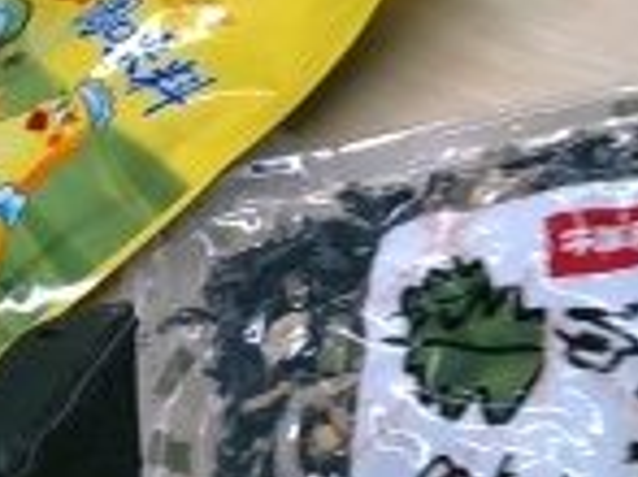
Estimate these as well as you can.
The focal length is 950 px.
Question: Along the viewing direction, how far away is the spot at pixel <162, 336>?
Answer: About 0.200 metres

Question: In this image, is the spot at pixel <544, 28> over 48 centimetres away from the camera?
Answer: No

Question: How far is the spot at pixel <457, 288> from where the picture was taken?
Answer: About 0.175 metres

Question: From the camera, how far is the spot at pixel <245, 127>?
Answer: About 0.222 metres

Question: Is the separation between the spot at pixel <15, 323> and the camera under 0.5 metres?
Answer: Yes

